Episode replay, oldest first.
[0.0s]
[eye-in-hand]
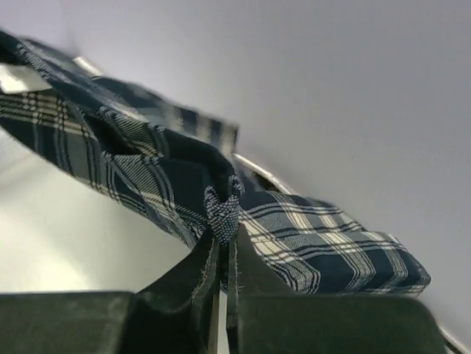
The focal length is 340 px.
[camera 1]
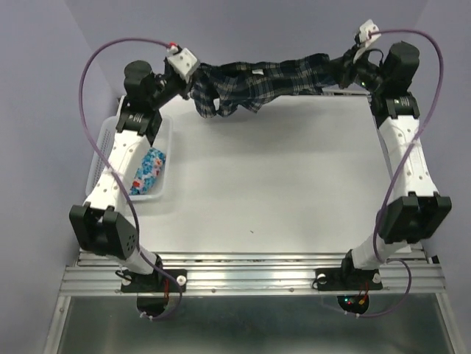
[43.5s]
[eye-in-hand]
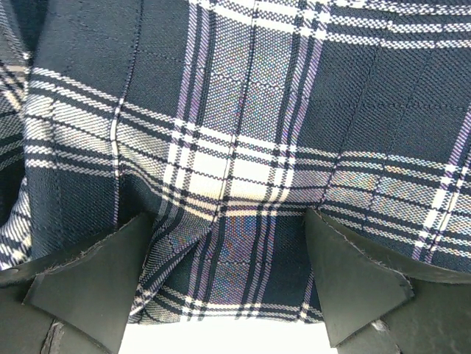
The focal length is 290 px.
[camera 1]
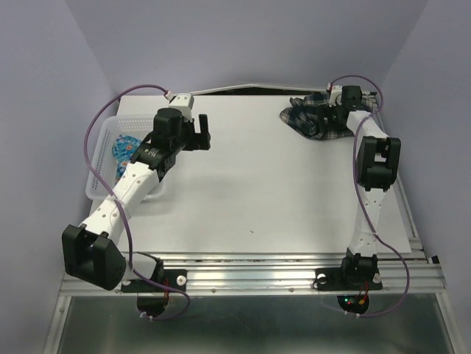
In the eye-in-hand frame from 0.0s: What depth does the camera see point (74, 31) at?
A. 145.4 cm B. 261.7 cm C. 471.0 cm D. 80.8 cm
D. 80.8 cm
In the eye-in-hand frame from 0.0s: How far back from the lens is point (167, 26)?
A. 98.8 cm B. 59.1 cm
B. 59.1 cm
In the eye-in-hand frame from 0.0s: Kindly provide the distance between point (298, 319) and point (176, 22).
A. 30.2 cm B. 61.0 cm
B. 61.0 cm
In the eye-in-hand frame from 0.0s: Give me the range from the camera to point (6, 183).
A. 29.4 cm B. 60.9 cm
B. 60.9 cm
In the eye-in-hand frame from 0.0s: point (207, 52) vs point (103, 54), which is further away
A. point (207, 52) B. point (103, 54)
B. point (103, 54)
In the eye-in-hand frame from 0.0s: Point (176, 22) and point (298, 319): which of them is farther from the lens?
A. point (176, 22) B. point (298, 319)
A. point (176, 22)
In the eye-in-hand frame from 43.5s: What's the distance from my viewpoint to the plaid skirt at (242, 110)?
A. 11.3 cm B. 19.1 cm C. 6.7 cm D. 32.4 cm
A. 11.3 cm
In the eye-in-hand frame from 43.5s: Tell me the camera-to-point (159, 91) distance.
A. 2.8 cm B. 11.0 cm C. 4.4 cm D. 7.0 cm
B. 11.0 cm
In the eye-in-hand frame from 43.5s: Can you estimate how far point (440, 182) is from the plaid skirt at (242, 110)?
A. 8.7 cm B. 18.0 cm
A. 8.7 cm
